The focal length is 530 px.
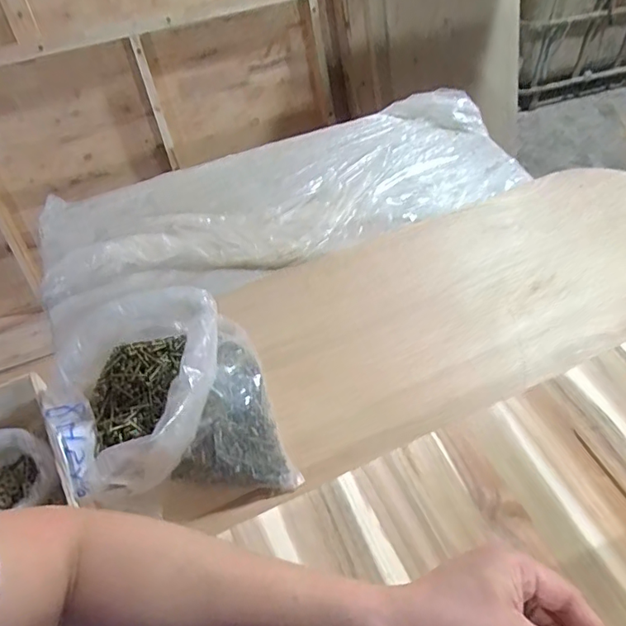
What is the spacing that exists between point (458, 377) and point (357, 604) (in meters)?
0.354

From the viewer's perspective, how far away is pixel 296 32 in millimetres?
1342

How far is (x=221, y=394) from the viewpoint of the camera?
1.669 feet

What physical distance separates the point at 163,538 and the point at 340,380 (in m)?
0.332

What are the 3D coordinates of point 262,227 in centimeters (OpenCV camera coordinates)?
(-8.0, -13.5, 83.2)

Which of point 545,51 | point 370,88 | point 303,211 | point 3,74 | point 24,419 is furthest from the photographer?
point 545,51

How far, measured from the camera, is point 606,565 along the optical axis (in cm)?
46.6

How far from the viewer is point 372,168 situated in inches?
35.88

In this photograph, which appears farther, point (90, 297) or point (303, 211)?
point (303, 211)

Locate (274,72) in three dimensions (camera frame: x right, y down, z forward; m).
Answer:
(-0.100, -0.626, 1.371)

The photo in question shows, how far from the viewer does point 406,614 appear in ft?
0.949

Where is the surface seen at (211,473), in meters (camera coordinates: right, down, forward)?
(-0.098, 0.156, 0.511)

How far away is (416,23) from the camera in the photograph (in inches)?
52.59

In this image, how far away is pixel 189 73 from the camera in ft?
4.259

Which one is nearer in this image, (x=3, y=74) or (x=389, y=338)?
(x=389, y=338)

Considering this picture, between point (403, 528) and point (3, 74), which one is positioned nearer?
point (403, 528)

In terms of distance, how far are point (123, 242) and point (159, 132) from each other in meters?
0.624

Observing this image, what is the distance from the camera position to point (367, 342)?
0.653 metres

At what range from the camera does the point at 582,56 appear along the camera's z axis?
212.3cm

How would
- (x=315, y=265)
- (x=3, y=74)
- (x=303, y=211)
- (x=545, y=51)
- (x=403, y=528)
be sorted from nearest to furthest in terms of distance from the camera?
(x=403, y=528) → (x=315, y=265) → (x=303, y=211) → (x=3, y=74) → (x=545, y=51)

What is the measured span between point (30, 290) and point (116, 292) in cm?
69.6

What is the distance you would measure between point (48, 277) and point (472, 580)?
2.259ft

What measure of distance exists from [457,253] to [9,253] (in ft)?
3.619
